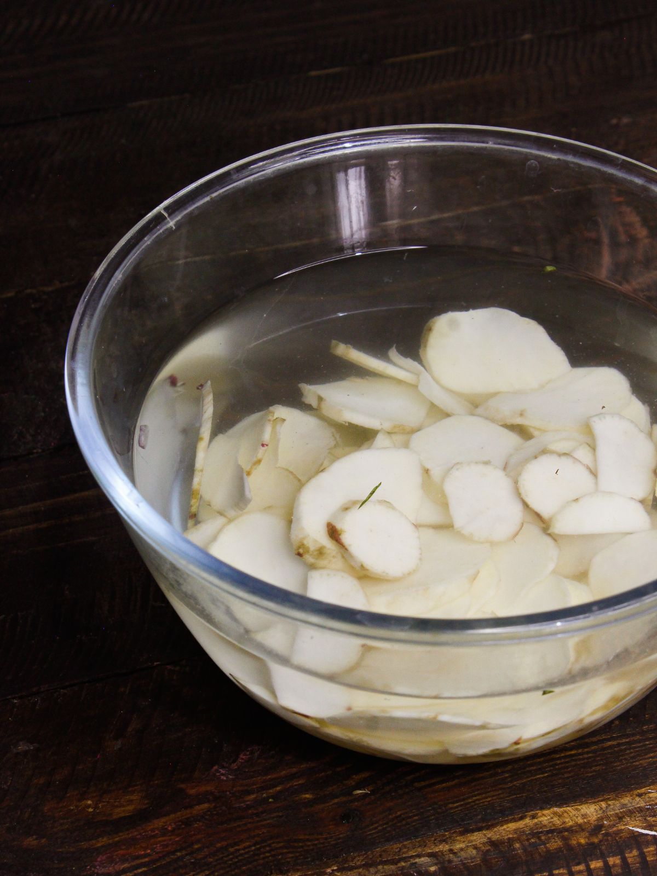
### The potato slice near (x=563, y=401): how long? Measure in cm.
around 5.2 cm

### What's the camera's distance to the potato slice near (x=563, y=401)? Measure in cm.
55.6 cm.

